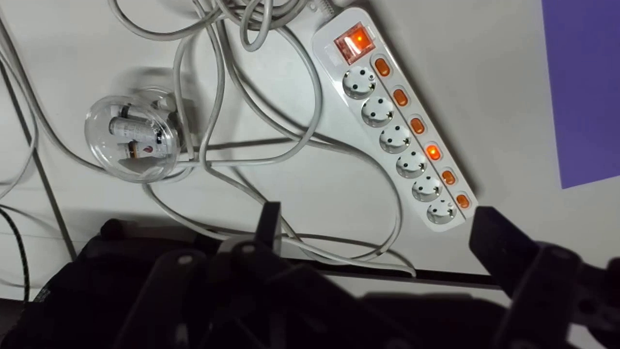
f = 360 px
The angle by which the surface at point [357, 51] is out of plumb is 88 degrees.
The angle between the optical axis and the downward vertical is 29 degrees.
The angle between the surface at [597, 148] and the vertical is 89 degrees.
